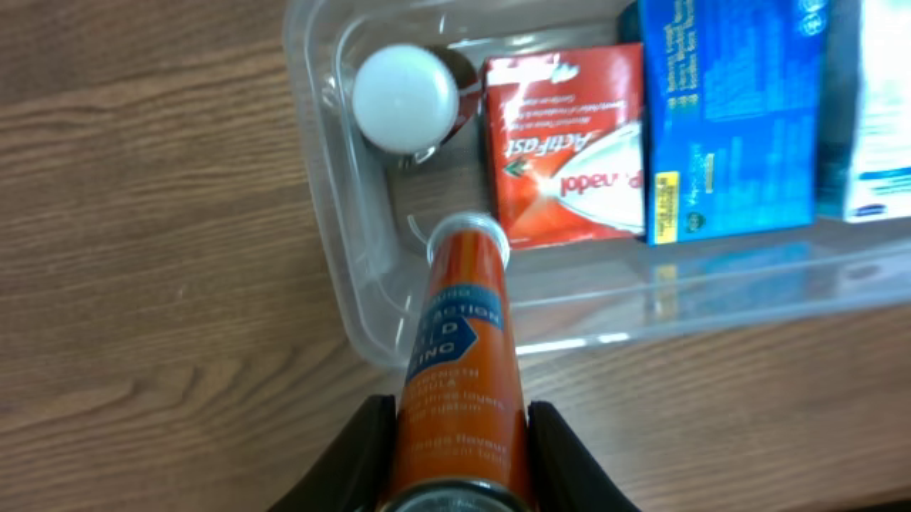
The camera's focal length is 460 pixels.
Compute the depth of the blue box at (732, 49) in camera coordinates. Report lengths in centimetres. 20.1 cm
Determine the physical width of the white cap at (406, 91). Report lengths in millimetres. 29 mm
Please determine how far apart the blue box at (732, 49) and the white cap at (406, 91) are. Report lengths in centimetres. 16.2 cm
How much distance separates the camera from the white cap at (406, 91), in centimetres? 12.5 cm
